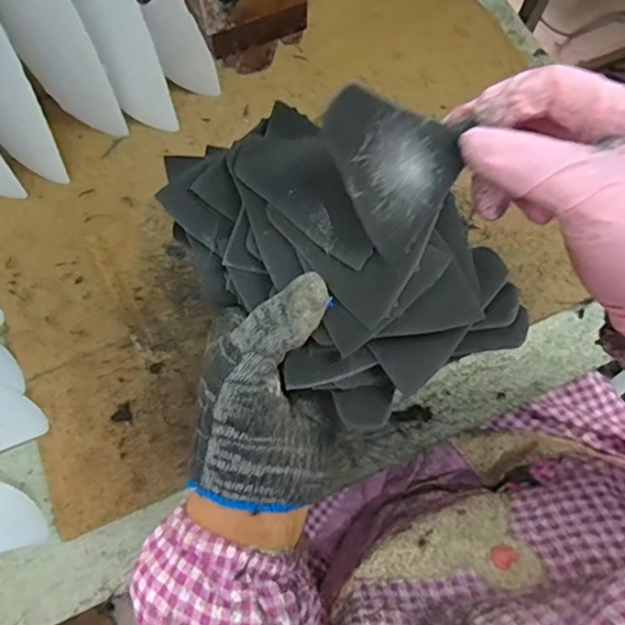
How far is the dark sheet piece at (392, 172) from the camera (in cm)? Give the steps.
Endpoints: (433, 119), (380, 256)
True size ~ 6.2 cm
Size in pixels = sqrt((433 - 380)**2 + (256 - 119)**2) = 147 px
Focal length ~ 560 px
Depth = focal length * true size / size in pixels = 560 * 6.2 / 147 = 23.6 cm
